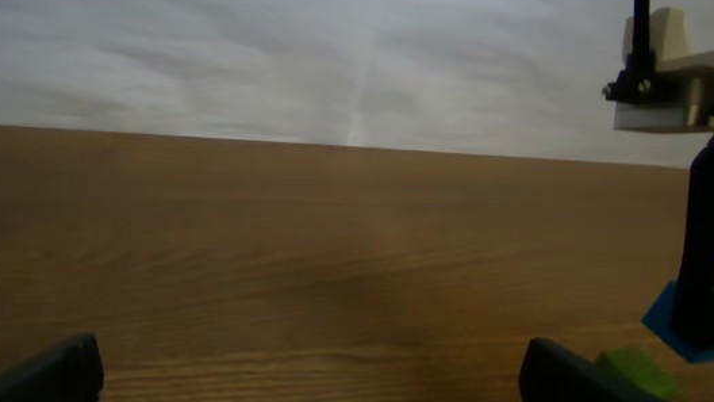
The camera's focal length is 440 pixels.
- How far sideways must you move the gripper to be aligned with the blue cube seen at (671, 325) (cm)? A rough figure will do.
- right: 17 cm
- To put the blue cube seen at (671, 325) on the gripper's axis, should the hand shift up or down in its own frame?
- down
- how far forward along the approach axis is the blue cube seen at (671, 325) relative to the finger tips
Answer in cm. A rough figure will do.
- ~10 cm
